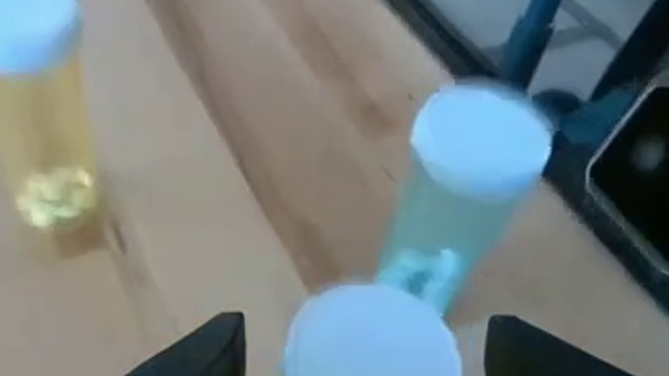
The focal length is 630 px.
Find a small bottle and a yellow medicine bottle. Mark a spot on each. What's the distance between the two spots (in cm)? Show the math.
Small bottle: pixel (481, 132), depth ≈ 12.4 cm
Yellow medicine bottle: pixel (10, 10), depth ≈ 12.7 cm
Offset in the image plane ≈ 9.9 cm
Depth offset = 12.7 − 12.4 = 0.3 cm
Distance = √(offset in the image plane² + depth offset²) = √(9.9² + 0.3²) = 9.9 cm
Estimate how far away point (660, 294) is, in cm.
18.2
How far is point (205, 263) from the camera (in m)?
0.171
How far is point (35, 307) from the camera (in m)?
0.155
